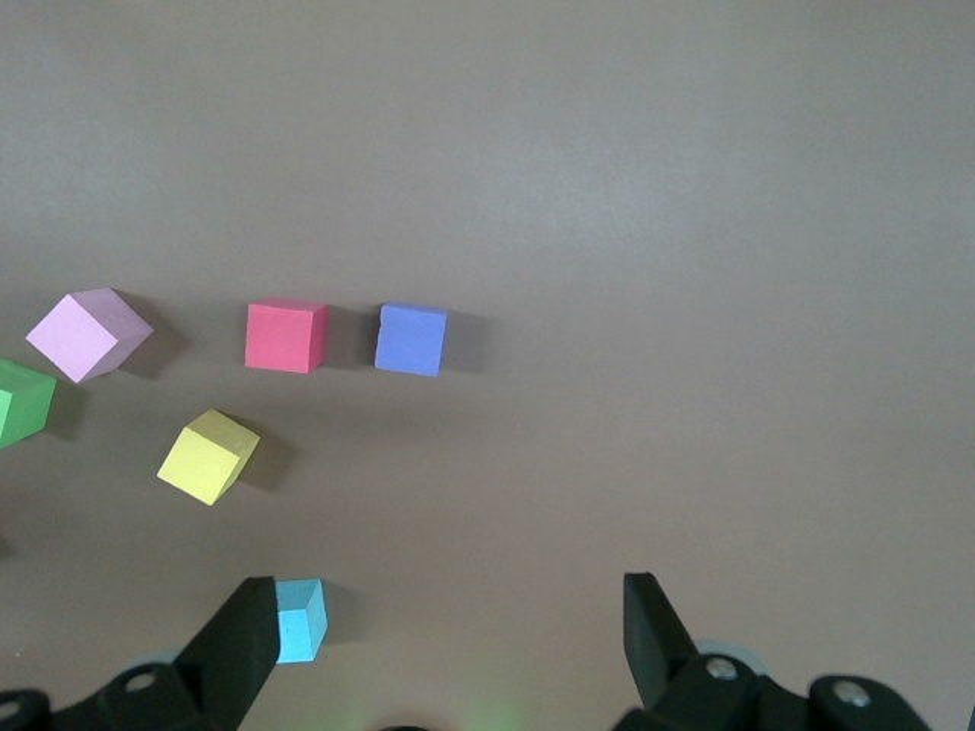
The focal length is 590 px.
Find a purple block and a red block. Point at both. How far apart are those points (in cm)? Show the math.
Purple block: at (93, 331), depth ≈ 52.7 cm
Red block: at (285, 328), depth ≈ 53.5 cm
Gap in the image plane ≈ 17.2 cm
Depth gap = 53.5 − 52.7 = 0.8 cm
Total distance = √(gap in the image plane² + depth gap²) = √(17.2² + 0.8²) = 17.2 cm
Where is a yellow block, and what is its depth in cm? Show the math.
Location: (210, 450)
Edge pixels: (187, 492), (230, 418)
Size in the image = √((230 − 187)² + (492 − 418)²) = 86 px
Actual size ≈ 8.1 cm
Depth = focal length × actual size / size in the image = 590 × 8.1 / 86 = 55.6 cm
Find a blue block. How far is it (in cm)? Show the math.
Location: (412, 331)
Edge pixels: (406, 371), (415, 306)
Size in the image = √((415 − 406)² + (371 − 306)²) = 66 px
Actual size ≈ 6.1 cm
Depth = focal length × actual size / size in the image = 590 × 6.1 / 66 = 54.5 cm
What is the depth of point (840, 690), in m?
0.096
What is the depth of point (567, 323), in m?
0.600
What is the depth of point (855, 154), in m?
0.570
